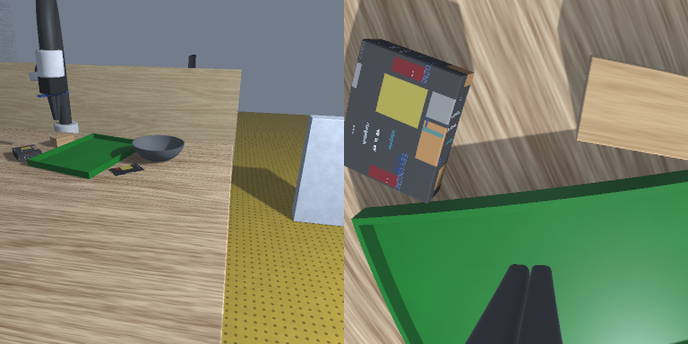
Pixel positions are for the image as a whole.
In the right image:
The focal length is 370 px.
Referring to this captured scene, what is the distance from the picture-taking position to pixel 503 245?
0.782ft

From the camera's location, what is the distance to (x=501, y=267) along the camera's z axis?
24.5 cm

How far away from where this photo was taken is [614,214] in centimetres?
21.9

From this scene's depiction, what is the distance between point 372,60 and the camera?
19.2cm

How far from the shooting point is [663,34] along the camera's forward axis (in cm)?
18.2

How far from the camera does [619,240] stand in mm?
224

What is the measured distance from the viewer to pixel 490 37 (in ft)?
0.65
